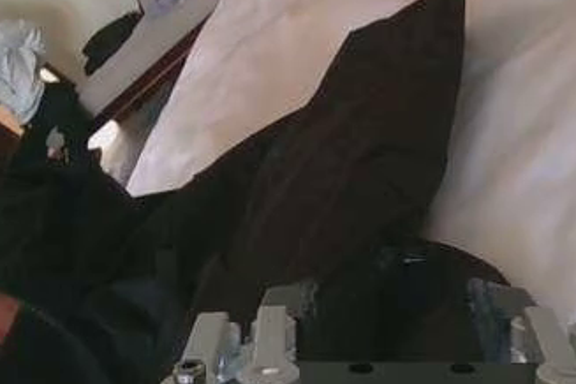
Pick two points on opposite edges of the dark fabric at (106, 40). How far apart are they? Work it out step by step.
Physical size ≈ 39.4 cm
Opposite edges: (87, 60), (134, 13)
Size in the image = √((134 − 87)² + (60 − 13)²) = 66 px
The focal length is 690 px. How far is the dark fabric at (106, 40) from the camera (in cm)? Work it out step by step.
Distance = focal length × physical size ÷ size in the image = 690 × 39.4 ÷ 66 = 411.9 cm
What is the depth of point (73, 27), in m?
4.21
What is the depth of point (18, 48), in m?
3.54
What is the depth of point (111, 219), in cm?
45.5
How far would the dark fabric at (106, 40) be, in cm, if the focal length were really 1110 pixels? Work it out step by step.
Distance = focal length × physical size ÷ size in the image = 1110 × 39.4 ÷ 66 = 662.6 cm
